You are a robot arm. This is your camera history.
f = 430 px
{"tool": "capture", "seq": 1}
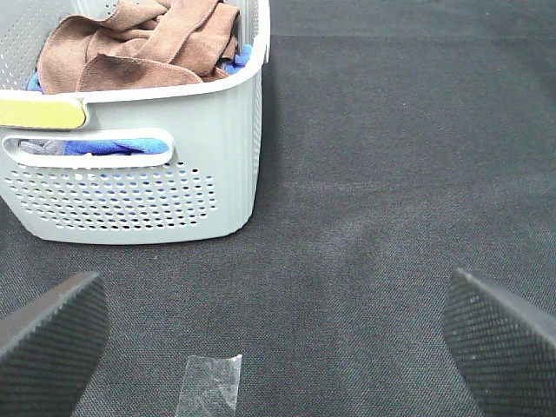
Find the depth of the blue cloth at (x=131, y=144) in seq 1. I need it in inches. Somewhere near 13.3 inches.
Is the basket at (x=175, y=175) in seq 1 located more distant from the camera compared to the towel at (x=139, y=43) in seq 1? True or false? false
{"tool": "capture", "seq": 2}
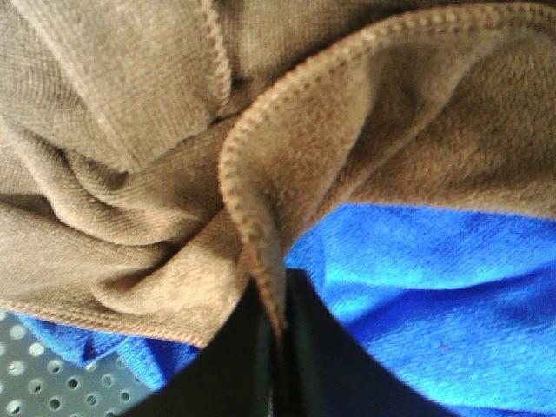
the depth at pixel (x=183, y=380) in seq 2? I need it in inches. It's about 2.7 inches away.
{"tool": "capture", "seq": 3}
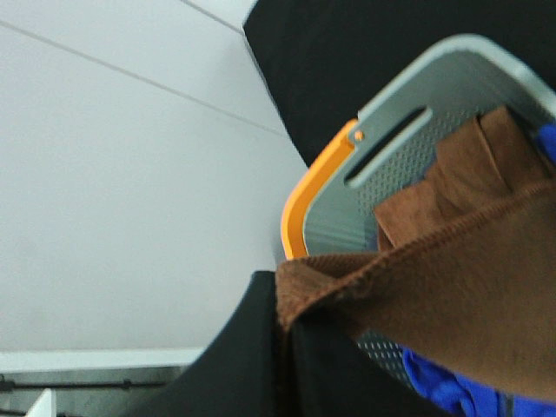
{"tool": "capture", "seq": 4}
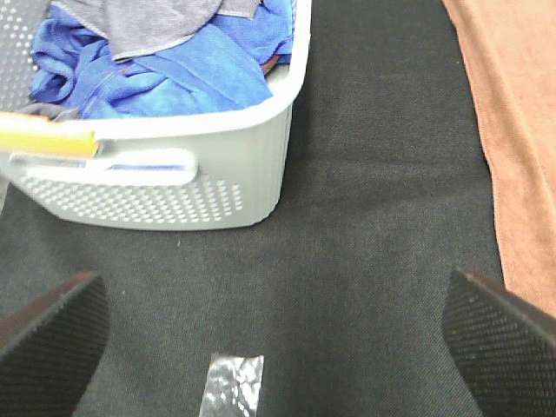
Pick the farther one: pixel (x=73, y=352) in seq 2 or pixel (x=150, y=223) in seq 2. It's pixel (x=73, y=352) in seq 2.
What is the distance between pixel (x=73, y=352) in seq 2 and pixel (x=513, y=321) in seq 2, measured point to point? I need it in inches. Approximately 6.8 inches.
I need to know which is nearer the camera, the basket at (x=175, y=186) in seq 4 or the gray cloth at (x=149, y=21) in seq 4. The basket, by the look of it.
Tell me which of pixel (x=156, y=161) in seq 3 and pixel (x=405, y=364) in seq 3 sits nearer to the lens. That's pixel (x=405, y=364) in seq 3.
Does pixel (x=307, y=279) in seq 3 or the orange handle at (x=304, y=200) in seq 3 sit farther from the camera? The orange handle at (x=304, y=200) in seq 3 lies farther out.
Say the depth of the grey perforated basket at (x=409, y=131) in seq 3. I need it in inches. Roughly 16.8 inches.
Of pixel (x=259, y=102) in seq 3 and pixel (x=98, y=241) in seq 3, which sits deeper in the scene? Pixel (x=259, y=102) in seq 3 is the more distant one.
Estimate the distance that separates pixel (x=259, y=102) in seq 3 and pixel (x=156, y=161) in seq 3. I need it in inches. It comes to 12.1 inches.
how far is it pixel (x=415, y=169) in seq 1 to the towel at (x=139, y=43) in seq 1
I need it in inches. Best guess: 13.8 inches.
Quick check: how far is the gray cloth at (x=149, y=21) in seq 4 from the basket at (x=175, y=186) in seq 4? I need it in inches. Around 8.8 inches, point to point.
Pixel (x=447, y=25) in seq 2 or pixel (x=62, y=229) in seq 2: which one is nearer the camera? Pixel (x=447, y=25) in seq 2, it seems.
